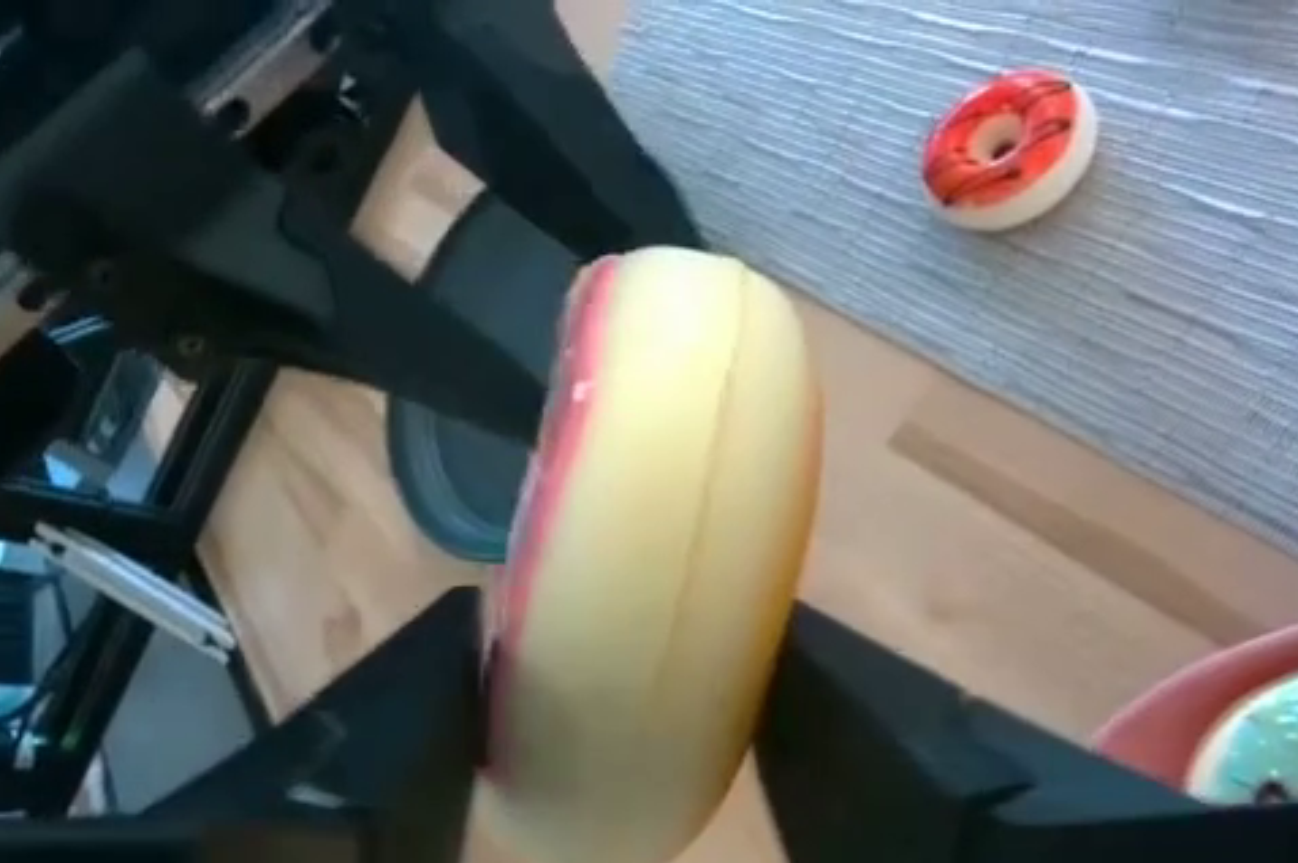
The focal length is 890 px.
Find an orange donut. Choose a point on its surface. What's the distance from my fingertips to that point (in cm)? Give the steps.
Where the fingertips would meet: pixel (633, 641), depth ≈ 10.9 cm
Orange donut: pixel (1011, 147), depth ≈ 27.2 cm
Ahead = object depth - fingertip depth = 27.2 - 10.9 = 16.3 cm
Right of the fingertips ≈ 13.3 cm
Down from the fingertips ≈ -12.4 cm
Distance = √(ahead² + right² + down²) = √(16.3² + 13.3² + (-12.4)²) = 24.4 cm
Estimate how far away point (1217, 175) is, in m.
0.244
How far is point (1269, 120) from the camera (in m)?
0.238
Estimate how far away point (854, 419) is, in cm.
30.6
